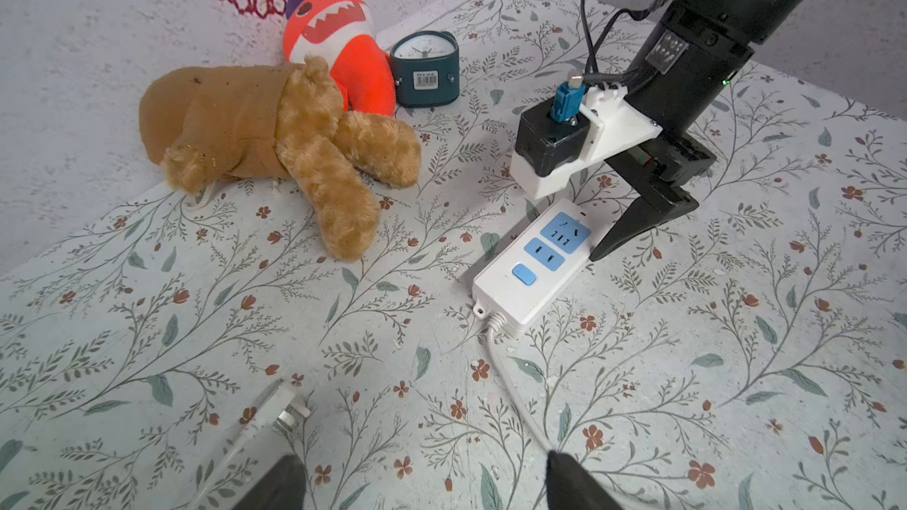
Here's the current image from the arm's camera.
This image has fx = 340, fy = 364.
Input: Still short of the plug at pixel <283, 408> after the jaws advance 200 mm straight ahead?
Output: No.
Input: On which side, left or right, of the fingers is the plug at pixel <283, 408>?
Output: Left, judging by the image.
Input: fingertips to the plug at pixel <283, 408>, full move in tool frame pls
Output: It's 118 mm to the left, 116 mm down and 133 mm forward.
